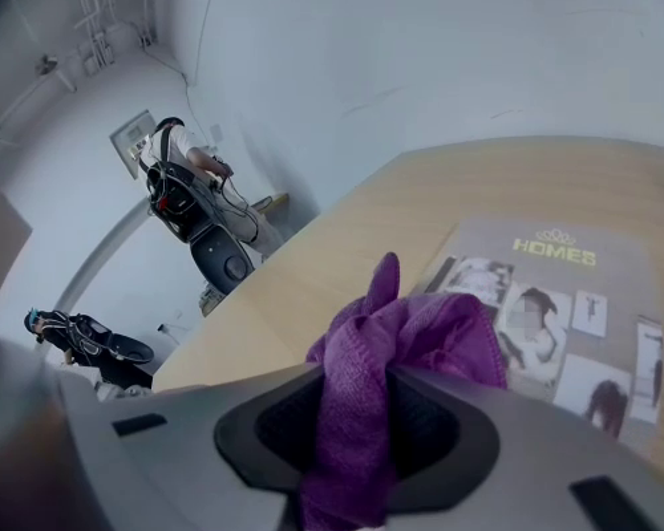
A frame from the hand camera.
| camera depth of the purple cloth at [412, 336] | 4.2 in. |
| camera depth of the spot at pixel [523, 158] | 10.1 in. |
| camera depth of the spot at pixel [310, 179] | 48.7 in. |
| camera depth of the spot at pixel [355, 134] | 29.5 in. |
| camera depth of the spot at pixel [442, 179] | 13.4 in. |
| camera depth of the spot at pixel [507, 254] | 4.8 in. |
